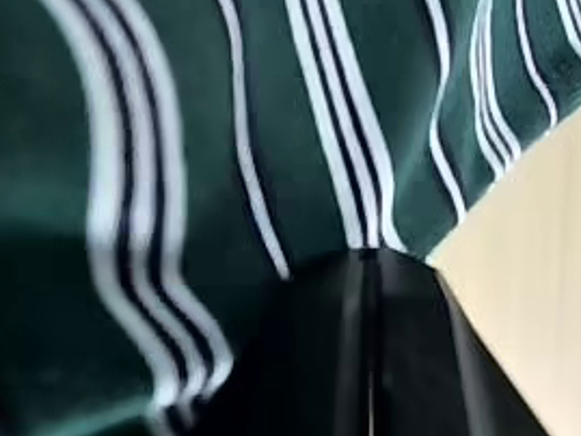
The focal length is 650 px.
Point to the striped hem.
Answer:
(249, 52)

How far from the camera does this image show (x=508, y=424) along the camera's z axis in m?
0.06

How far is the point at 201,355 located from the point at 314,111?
0.04 m

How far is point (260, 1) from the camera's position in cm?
9.4

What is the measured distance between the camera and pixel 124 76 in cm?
8.5

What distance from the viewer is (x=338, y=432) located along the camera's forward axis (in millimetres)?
62

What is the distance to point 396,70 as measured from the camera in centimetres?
11.0

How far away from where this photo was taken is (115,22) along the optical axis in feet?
0.28

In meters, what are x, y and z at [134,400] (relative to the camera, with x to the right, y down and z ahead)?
(-0.018, 0.022, 0.078)

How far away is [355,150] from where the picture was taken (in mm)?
107

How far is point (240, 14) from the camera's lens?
0.09 m

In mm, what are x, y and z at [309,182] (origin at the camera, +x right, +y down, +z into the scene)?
(3, -6, 101)
